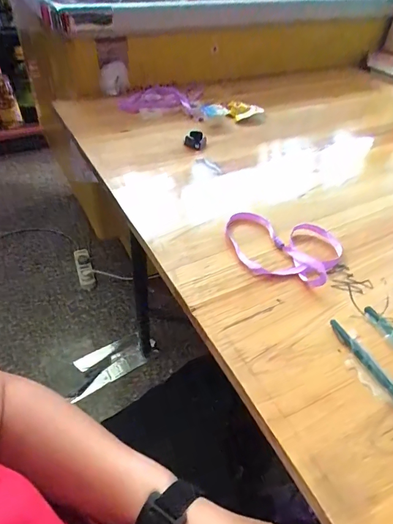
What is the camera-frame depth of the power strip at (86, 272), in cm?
137.8
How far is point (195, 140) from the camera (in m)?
0.637
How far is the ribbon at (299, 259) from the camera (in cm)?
45.1
